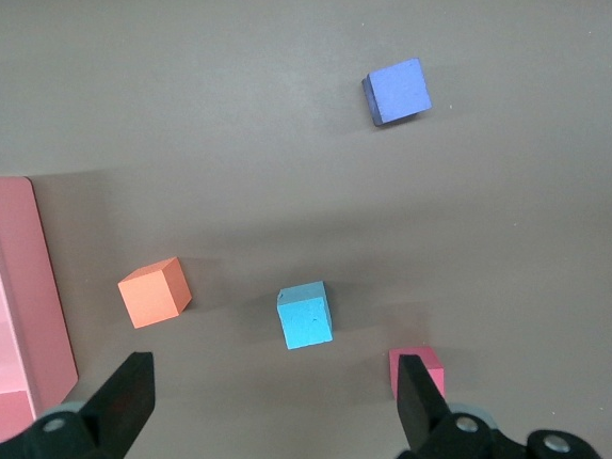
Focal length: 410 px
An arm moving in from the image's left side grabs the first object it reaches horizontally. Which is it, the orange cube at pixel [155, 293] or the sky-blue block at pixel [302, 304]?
The orange cube
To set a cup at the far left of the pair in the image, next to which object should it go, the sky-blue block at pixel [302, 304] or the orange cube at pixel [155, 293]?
The orange cube
